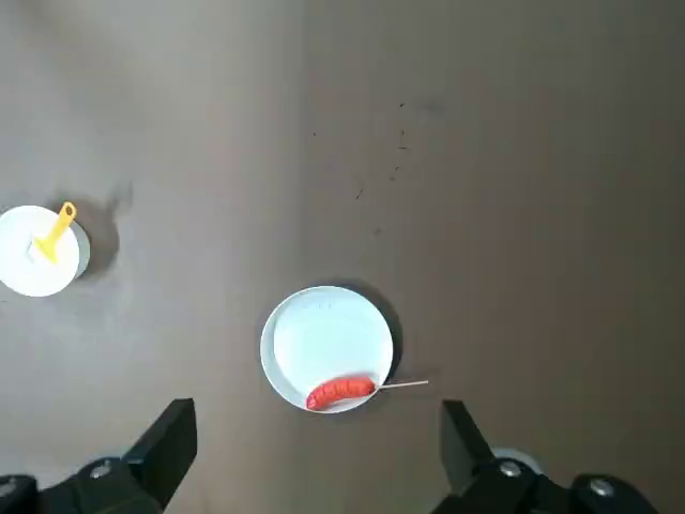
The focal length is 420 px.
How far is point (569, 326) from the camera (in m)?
0.585
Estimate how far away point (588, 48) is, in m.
0.541
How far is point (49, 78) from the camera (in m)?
0.551
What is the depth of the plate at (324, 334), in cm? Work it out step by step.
True size ≈ 18.2 cm
Edges: (262, 364), (386, 322)
Size in pixels = √((386 − 262)² + (364 − 322)²) = 131 px
Depth = focal length × true size / size in pixels = 420 × 18.2 / 131 = 58.4 cm
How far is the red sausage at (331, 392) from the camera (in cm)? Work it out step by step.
True size ≈ 9.6 cm
Edges: (306, 401), (371, 380)
Size in pixels = √((371 − 306)² + (401 − 380)²) = 68 px
Depth = focal length × true size / size in pixels = 420 × 9.6 / 68 = 59.3 cm
